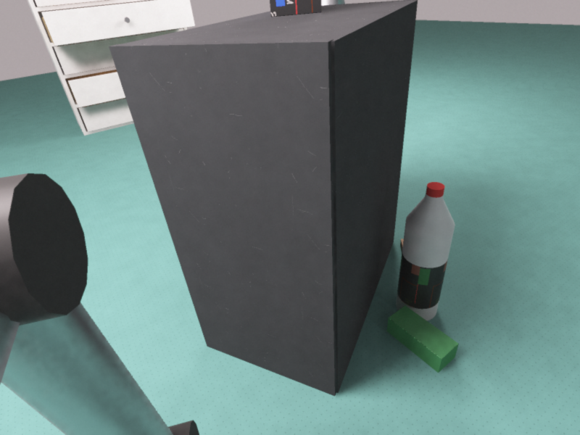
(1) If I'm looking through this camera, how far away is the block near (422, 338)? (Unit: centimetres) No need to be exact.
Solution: 69 centimetres.
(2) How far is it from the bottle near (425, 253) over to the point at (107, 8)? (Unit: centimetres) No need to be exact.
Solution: 183 centimetres.
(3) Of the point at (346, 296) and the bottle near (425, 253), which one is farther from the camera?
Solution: The bottle near (425, 253).
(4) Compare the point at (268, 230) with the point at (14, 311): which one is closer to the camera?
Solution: The point at (14, 311).
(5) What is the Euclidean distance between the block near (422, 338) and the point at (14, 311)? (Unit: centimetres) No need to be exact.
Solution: 66 centimetres.
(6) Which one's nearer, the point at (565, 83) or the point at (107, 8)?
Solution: The point at (107, 8).
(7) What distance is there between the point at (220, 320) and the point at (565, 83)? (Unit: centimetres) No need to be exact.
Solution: 250 centimetres.
